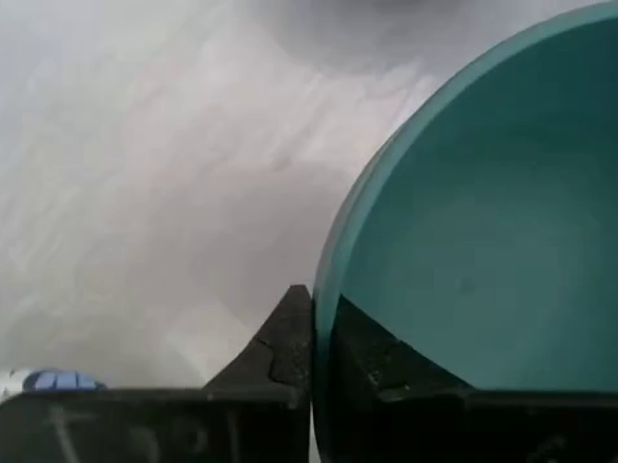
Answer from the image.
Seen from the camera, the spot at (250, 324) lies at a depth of 22.6 cm.
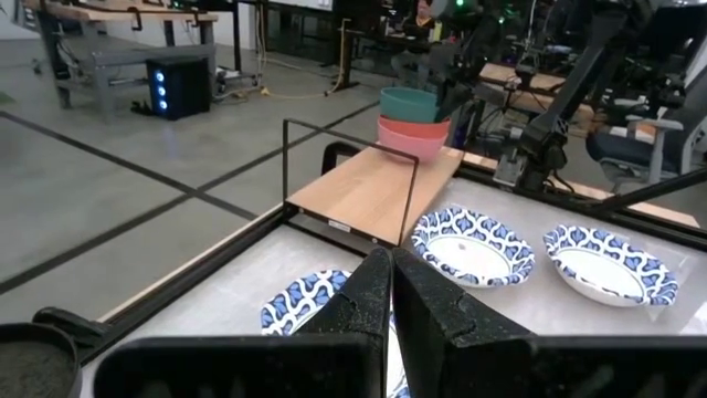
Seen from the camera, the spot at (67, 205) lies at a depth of 188.3 cm.
